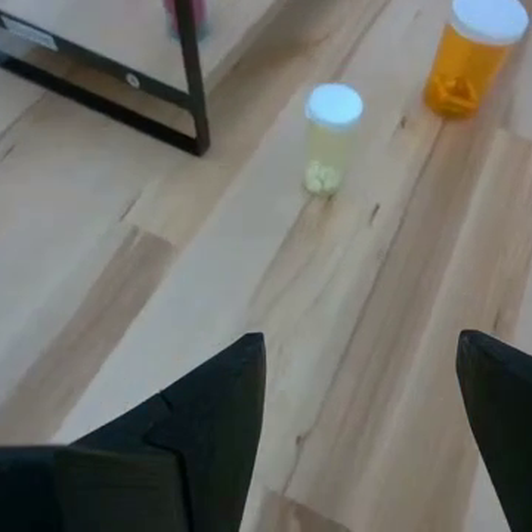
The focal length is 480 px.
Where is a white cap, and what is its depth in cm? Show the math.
Pixel: (488, 21)
Edge pixels: (451, 22), (528, 22)
Span in pixels = 528 - 451 = 77 px
Real span ~ 4.4 cm
Depth = focal length * real span / span in pixels = 480 * 4.4 / 77 = 27.4 cm
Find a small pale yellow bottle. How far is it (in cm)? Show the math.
Pixel: (334, 102)
Edge pixels: (308, 139), (356, 140)
Span in pixels = sqrt((356 - 308)**2 + (140 - 139)**2) = 48 px
Real span ~ 2.4 cm
Depth = focal length * real span / span in pixels = 480 * 2.4 / 48 = 24.0 cm
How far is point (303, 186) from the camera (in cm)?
28.0
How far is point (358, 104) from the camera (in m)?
0.227
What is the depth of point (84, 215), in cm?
25.4
